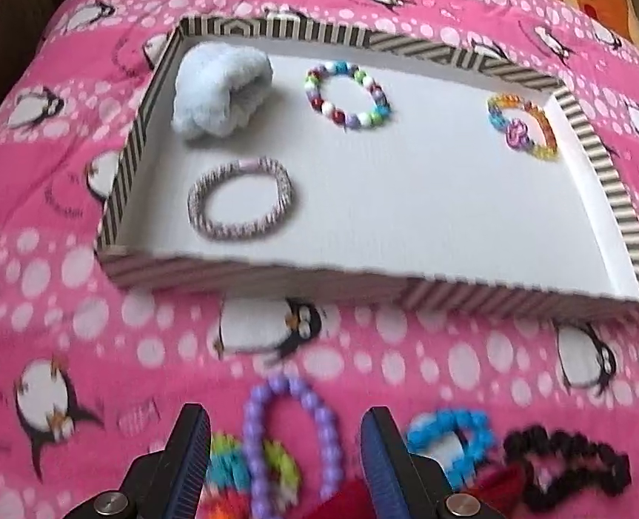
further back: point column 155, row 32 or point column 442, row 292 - point column 155, row 32
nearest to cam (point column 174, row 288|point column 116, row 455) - point column 116, row 455
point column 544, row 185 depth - 313 mm
